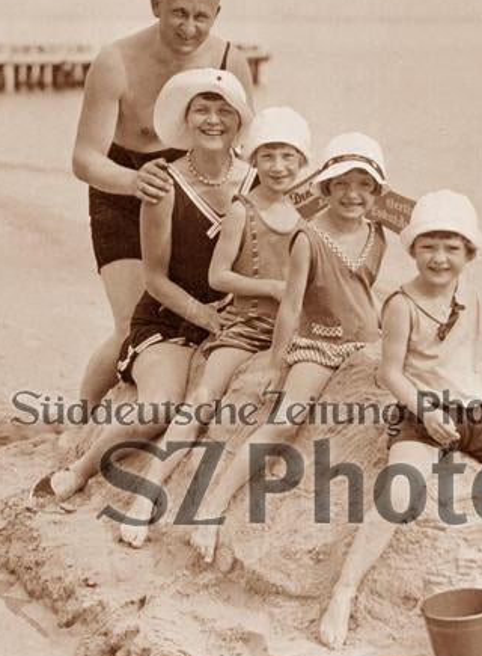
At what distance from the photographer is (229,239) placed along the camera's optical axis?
3.92 meters

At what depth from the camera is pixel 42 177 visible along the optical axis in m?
14.6

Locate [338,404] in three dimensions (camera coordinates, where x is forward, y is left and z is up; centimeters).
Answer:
(385, -29, -23)

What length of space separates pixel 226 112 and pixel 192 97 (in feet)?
0.39

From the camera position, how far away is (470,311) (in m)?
3.51

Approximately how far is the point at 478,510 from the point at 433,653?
418mm

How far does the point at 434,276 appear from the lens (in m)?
3.47

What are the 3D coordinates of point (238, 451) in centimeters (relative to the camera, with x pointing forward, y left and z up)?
(392, 1, -37)

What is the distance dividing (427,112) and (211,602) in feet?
64.6

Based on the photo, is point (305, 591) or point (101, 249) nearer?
point (305, 591)

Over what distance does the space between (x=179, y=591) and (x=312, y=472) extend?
0.51 meters

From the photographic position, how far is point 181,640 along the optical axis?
360cm

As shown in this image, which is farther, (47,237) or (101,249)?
(47,237)

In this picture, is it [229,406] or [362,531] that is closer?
[362,531]

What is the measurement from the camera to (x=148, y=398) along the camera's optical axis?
13.8ft

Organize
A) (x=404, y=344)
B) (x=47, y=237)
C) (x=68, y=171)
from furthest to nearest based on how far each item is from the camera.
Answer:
1. (x=68, y=171)
2. (x=47, y=237)
3. (x=404, y=344)

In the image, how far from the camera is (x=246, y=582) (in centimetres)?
374

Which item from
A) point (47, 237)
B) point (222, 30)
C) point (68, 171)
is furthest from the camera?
point (222, 30)

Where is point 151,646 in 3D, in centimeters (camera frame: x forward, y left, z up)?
(359, 24, -86)

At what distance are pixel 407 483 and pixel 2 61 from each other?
61.4 ft

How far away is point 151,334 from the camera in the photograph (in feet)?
14.2

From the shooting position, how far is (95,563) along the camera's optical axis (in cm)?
403

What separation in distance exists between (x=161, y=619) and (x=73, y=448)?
3.77 feet
